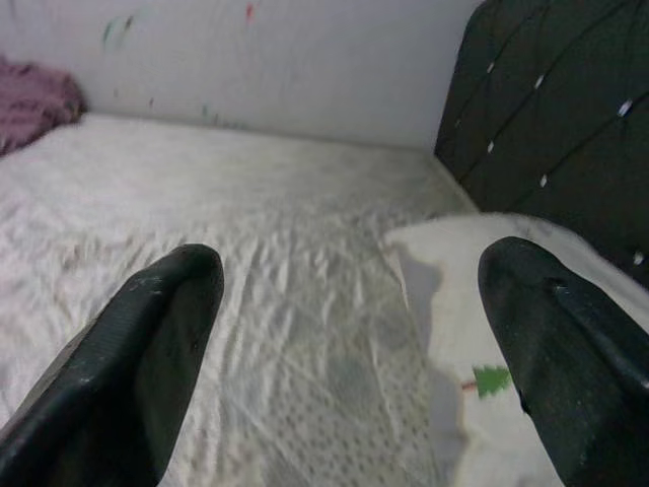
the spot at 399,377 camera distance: 0.57 m
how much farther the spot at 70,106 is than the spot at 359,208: 0.27 m
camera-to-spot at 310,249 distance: 0.82 m
